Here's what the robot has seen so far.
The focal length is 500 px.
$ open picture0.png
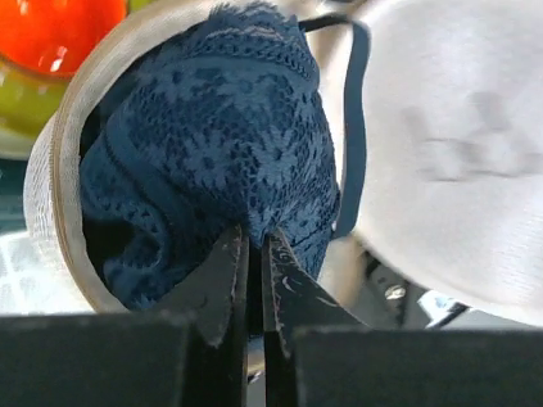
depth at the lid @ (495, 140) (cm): 18.3
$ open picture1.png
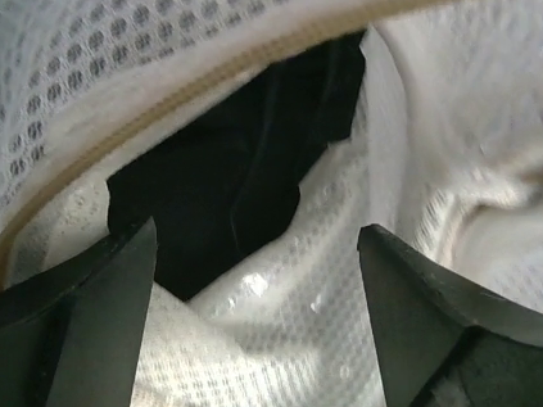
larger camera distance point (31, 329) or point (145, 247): point (145, 247)
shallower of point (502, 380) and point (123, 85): point (502, 380)
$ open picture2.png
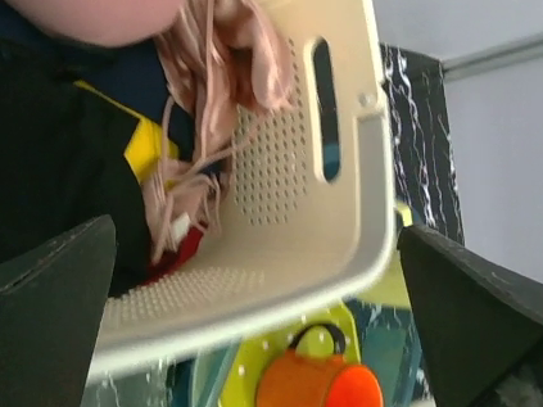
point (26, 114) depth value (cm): 27.4
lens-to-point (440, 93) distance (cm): 81.9
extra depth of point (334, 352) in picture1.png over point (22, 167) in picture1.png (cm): 10.0
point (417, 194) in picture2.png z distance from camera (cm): 74.0
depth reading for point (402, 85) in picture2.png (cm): 74.0
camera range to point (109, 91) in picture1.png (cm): 8.9
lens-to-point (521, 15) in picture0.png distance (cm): 14.7
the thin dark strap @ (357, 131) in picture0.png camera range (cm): 19.7
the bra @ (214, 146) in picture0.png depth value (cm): 12.8
